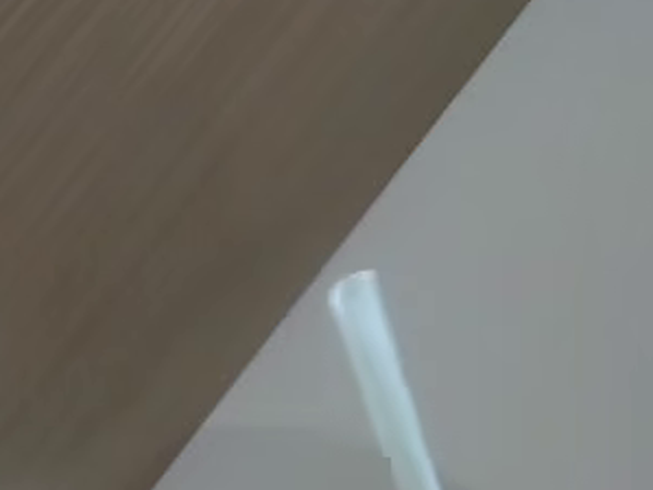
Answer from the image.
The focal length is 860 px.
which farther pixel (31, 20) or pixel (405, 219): Pixel (405, 219)
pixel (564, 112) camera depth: 30.4 in
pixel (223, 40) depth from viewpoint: 18.7 in
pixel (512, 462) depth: 28.4 in
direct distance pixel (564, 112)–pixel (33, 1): 20.8 in
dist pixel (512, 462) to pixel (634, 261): 8.0 in
